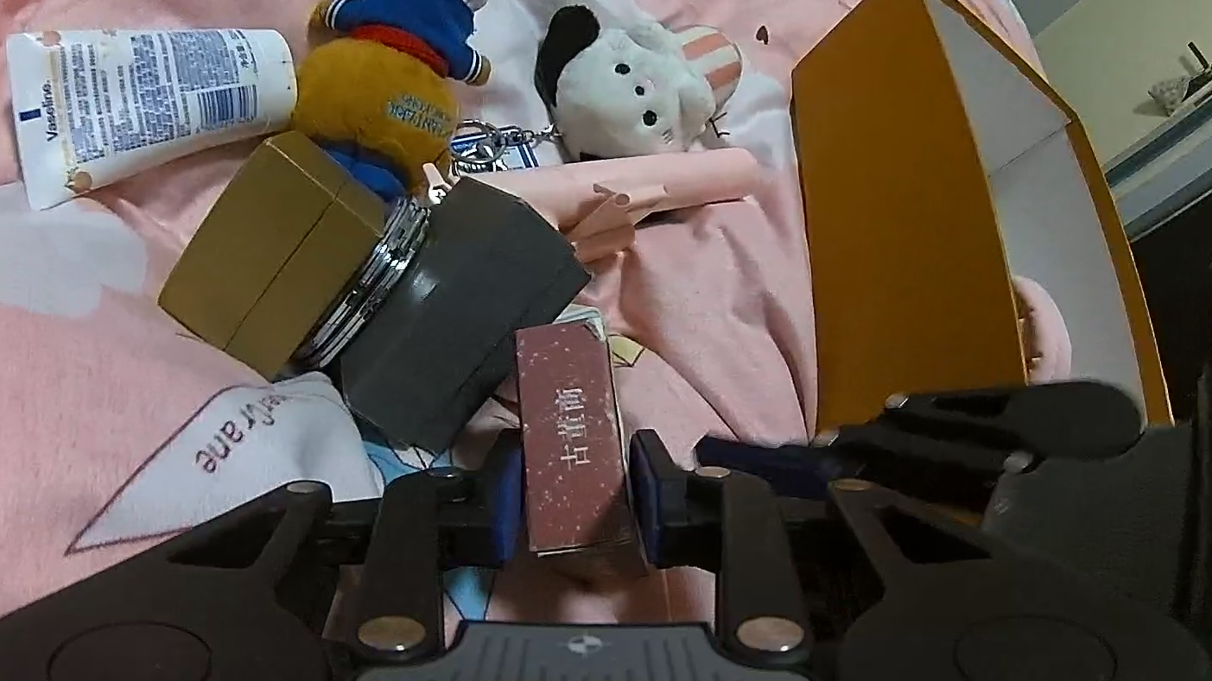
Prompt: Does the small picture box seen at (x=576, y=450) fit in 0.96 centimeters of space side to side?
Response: Nope.

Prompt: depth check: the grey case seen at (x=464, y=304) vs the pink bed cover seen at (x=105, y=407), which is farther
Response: grey case

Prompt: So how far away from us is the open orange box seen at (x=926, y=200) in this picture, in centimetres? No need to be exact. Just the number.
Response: 26

